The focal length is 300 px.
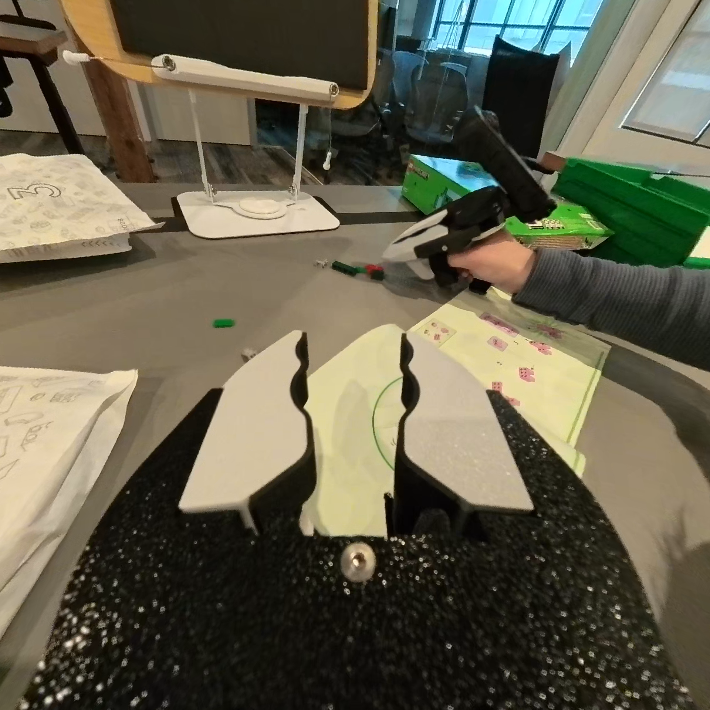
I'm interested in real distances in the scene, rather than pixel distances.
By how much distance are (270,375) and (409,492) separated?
0.06 m

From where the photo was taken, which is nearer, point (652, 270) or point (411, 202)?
point (652, 270)

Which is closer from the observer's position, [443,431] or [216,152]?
[443,431]

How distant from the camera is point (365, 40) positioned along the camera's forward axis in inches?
15.64

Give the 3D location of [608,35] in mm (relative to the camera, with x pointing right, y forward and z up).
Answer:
(2462, 2893, 3101)

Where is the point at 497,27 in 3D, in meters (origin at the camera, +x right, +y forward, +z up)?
(1.953, 4.081, 4.486)

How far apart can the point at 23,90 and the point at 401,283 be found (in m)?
3.90

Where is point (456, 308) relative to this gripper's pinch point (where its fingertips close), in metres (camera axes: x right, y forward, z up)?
(0.127, 0.228, 0.049)

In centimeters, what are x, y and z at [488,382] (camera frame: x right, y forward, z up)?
(12.9, 28.7, -2.7)

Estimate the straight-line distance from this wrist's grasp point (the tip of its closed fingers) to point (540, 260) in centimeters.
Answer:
27.6

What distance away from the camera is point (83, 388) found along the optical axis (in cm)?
19.8

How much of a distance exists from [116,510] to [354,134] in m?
3.34

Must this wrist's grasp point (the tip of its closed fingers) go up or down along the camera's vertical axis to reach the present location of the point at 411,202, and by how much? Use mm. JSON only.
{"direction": "up", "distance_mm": 314}

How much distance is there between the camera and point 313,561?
0.163ft

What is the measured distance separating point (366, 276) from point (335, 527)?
0.30 meters

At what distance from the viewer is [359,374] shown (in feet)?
0.89

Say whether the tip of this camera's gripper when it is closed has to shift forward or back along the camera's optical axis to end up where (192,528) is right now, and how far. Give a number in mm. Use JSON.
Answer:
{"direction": "back", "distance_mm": 86}

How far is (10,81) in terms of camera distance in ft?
3.51

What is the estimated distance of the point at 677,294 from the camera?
0.27 m

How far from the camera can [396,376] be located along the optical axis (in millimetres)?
275

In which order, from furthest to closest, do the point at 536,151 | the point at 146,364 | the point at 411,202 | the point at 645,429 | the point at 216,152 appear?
the point at 216,152, the point at 536,151, the point at 411,202, the point at 645,429, the point at 146,364

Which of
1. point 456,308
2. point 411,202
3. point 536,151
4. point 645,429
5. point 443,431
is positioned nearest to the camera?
point 443,431

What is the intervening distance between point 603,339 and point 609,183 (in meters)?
0.29

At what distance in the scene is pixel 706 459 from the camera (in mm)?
261

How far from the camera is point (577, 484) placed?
0.07 meters

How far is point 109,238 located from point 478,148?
380mm

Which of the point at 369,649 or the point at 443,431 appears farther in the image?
the point at 443,431
